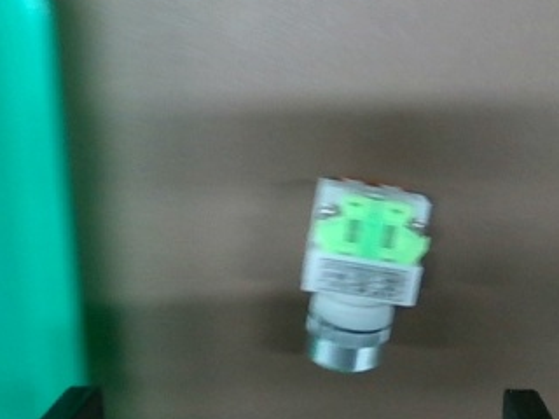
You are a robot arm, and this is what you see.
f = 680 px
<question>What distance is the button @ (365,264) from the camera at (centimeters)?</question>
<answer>Looks like 22.7 centimetres.</answer>
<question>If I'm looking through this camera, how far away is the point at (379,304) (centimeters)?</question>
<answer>Looks like 23.3 centimetres.</answer>
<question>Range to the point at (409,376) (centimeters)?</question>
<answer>26.7 centimetres from the camera.</answer>
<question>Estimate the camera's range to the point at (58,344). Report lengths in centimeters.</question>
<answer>24.0 centimetres or so.</answer>
